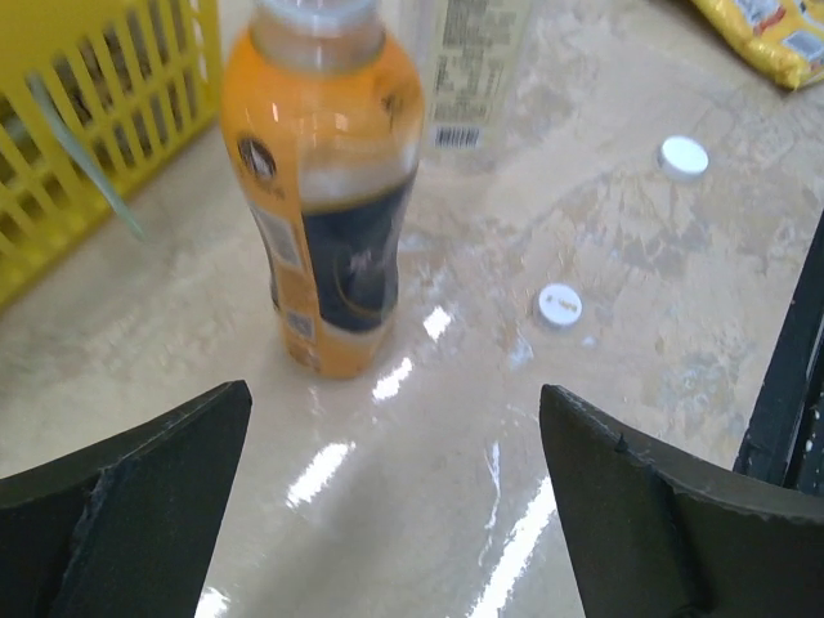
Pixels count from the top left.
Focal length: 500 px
**Pulling the white cap at (683, 157) toward the side edge of the photo it's farthest from: right or left?**
Left

**If you cut the photo vertically between the bottle at (322, 110) and the white cap at (683, 157), would the white cap at (683, 157) be on the right-hand piece?**
Yes

**If a ripple spread out evenly in all directions from the camera, which object would it pass second, the white cap at (683, 157) or the bottle at (322, 110)?**
The white cap

